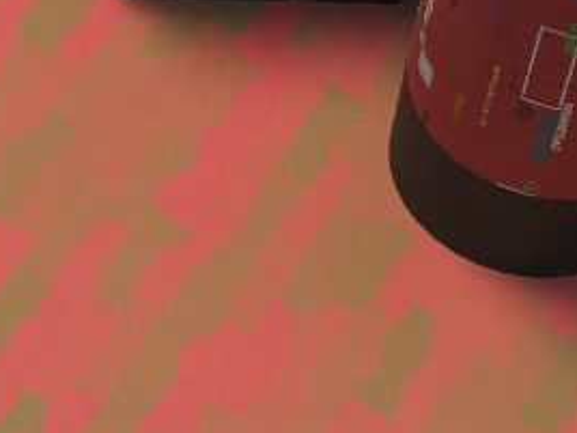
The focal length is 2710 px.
distance camera pixel (414, 134)
Use cm. No need to be exact.
Answer:
81 cm.
From pixel (263, 37), how far is pixel (414, 134)? Use cm. No need to be exact.
Answer:
8 cm.
Please tell me the depth of pixel (459, 248) as seen from the camera. Use cm. No need to be exact.
Answer:
82 cm.
